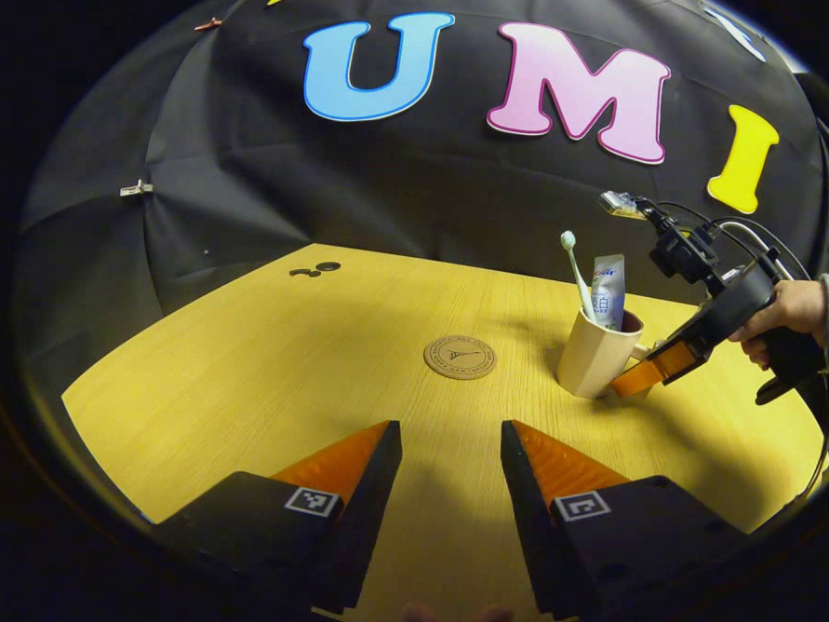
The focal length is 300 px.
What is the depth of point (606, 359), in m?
0.28
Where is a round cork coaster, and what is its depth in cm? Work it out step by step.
Location: (460, 358)
Edges: (424, 358), (496, 358)
Apparent size = 496 - 424 = 72 px
Physical size ≈ 9.0 cm
Distance from the camera = focal length × physical size / apparent size = 300 × 9.0 / 72 = 37.5 cm
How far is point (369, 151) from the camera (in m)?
0.51
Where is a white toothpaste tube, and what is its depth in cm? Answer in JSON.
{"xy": [607, 289], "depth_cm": 30.3}
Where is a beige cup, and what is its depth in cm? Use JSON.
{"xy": [593, 361], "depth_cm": 28.4}
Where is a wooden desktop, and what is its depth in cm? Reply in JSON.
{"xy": [281, 371], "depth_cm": 28.5}
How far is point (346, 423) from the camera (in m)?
0.24
